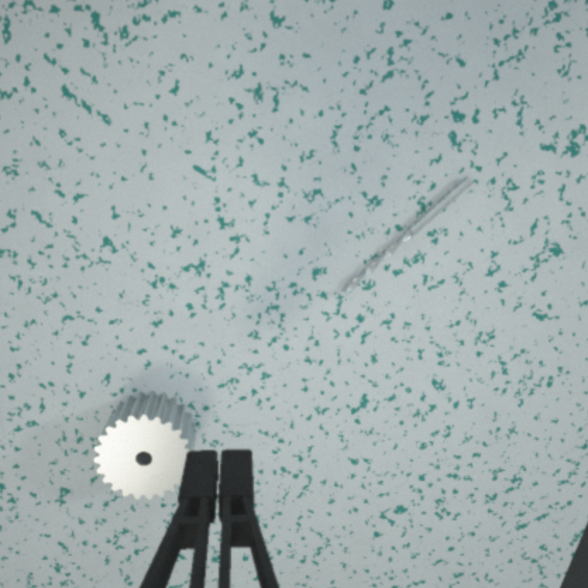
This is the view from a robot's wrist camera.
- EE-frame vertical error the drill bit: Up: 67 mm.
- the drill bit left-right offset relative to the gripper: Right: 72 mm.
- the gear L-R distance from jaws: Left: 28 mm.
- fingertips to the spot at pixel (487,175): 142 mm.
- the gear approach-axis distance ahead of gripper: 27 mm.
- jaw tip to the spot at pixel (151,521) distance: 87 mm.
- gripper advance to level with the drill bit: 46 mm.
